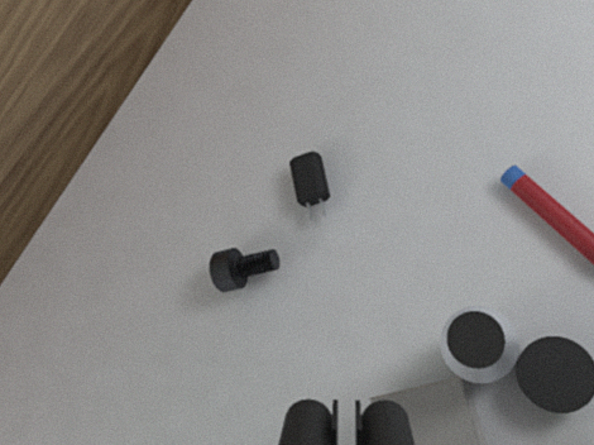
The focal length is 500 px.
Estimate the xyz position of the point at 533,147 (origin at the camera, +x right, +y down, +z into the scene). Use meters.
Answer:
(0.198, -0.063, 0.410)

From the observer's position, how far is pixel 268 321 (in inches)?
17.94

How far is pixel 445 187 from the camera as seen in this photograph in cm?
42.9

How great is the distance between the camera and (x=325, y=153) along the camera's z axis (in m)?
0.482

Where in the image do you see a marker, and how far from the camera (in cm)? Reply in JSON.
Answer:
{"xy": [564, 223], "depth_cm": 36.9}

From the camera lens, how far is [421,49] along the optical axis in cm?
47.5

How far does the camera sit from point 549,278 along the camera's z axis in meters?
0.378

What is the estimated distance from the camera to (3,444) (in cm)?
52.7

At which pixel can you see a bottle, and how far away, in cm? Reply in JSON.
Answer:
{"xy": [479, 344], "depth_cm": 25.9}

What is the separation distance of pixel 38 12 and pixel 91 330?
0.321 metres

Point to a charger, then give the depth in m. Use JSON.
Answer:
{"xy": [310, 181], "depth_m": 0.455}

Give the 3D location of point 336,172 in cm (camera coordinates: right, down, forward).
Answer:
(3.8, -4.6, 47.2)

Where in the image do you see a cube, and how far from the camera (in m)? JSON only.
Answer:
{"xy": [445, 426], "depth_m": 0.319}

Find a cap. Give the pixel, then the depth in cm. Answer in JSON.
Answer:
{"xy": [556, 374], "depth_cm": 33.8}

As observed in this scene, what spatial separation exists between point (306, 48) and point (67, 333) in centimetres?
38.3

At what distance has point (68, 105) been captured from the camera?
23.35 inches

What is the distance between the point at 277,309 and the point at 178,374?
0.372ft

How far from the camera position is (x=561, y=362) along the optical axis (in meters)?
0.339

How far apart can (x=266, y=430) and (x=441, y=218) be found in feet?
0.770

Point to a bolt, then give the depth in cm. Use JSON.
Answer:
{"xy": [239, 267], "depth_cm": 45.2}
